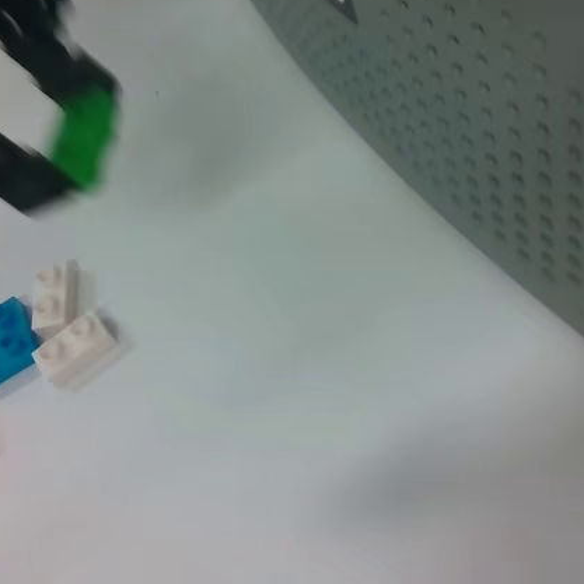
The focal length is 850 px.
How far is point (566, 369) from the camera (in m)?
0.28
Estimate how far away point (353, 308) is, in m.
0.32
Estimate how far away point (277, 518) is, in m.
0.29
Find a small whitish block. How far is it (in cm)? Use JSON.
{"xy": [84, 342], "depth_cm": 34.7}
